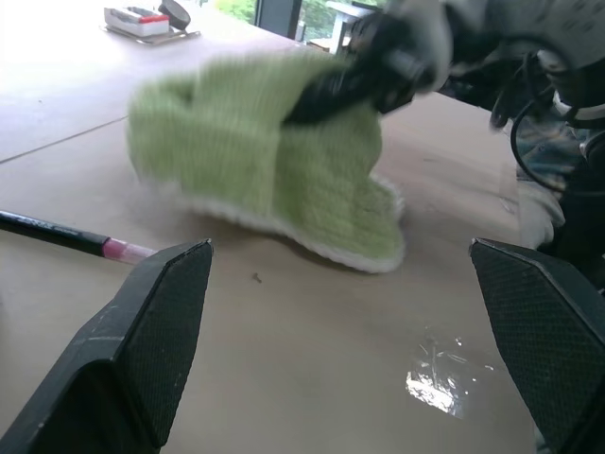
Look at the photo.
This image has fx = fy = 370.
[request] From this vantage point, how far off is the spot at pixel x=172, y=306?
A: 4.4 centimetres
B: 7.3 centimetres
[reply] B: 7.3 centimetres
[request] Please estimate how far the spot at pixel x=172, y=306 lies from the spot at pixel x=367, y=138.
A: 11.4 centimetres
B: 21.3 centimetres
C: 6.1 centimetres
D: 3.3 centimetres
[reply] B: 21.3 centimetres
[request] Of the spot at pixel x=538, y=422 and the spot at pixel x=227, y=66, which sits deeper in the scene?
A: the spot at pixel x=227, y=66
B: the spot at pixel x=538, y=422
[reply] A: the spot at pixel x=227, y=66
